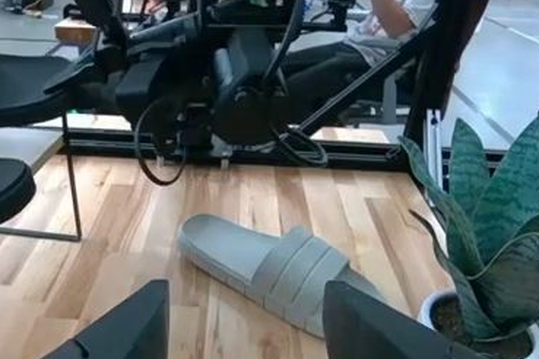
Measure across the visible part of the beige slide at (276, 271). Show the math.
True size ≈ 9.8 cm
Edges: (258, 302), (304, 228)
Size in the image = √((304 - 258)² + (302 - 228)²) = 87 px
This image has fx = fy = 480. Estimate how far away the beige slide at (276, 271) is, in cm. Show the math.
Distance = focal length · true size / size in the image = 480 · 9.8 / 87 = 54.1 cm
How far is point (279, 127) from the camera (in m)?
0.39
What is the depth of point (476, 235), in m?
0.37
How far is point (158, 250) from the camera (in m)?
0.60
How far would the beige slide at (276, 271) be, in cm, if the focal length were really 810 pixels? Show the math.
Distance = focal length · true size / size in the image = 810 · 9.8 / 87 = 91.2 cm
